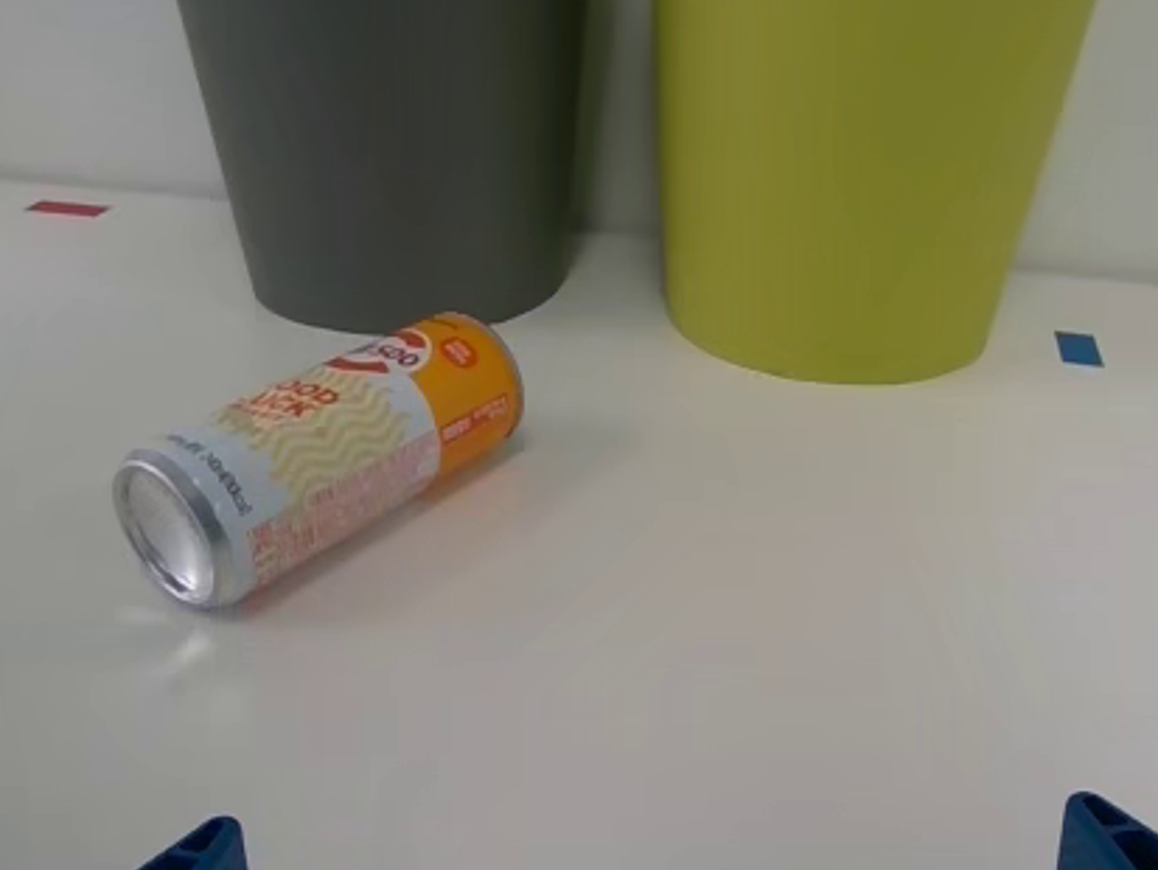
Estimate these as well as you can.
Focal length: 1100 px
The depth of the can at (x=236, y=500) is 30.8 centimetres.
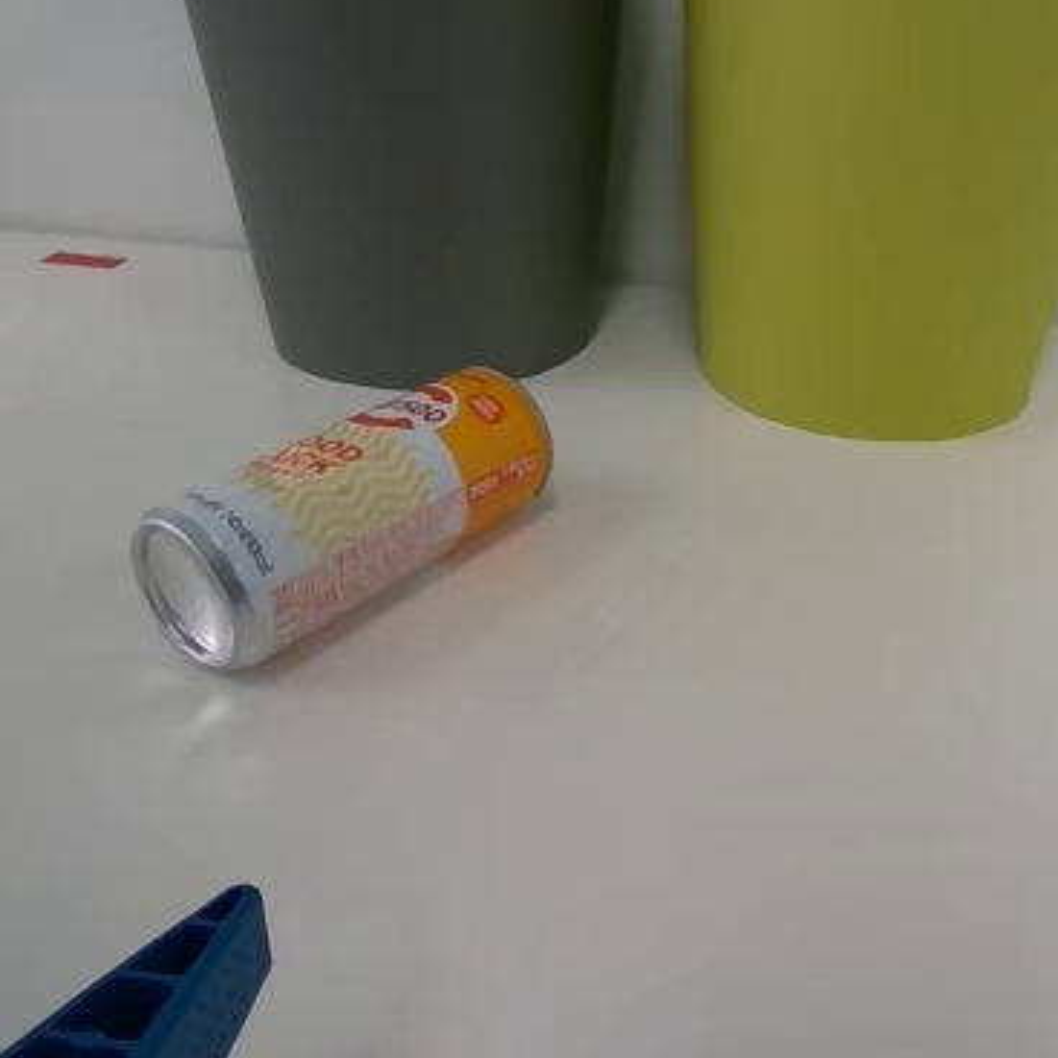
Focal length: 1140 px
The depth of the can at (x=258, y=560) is 30.8 centimetres.
